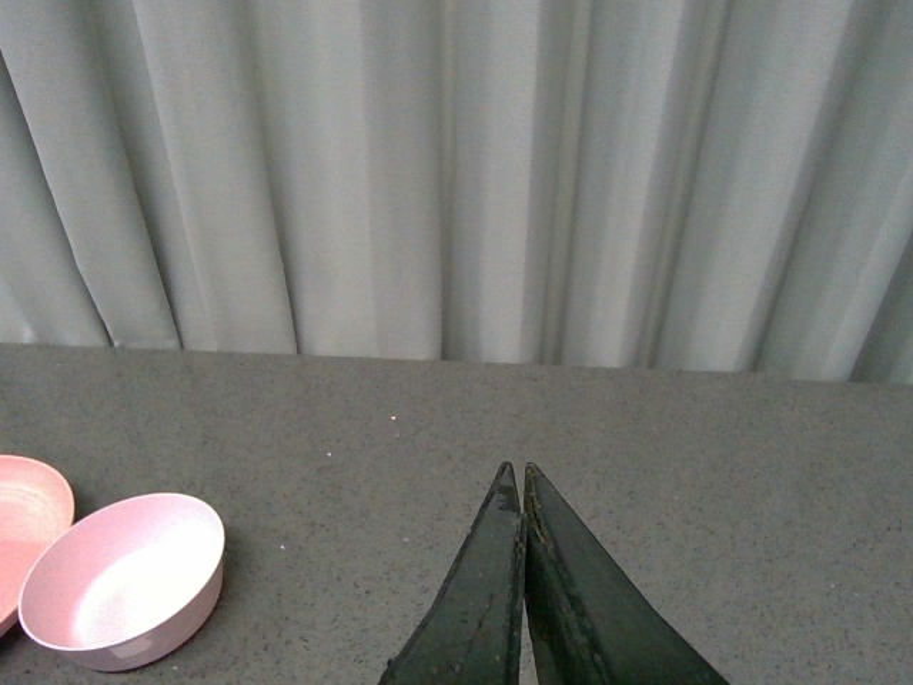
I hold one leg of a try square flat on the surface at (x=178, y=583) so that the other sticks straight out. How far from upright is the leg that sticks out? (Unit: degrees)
13 degrees
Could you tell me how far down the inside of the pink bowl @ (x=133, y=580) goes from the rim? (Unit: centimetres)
4.6 cm
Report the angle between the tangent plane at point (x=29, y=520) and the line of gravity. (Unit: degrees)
74 degrees
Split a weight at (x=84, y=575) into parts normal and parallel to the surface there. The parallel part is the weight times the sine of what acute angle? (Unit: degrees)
61 degrees
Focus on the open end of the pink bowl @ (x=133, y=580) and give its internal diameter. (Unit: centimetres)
11.5 cm
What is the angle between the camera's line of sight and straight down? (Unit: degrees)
60 degrees
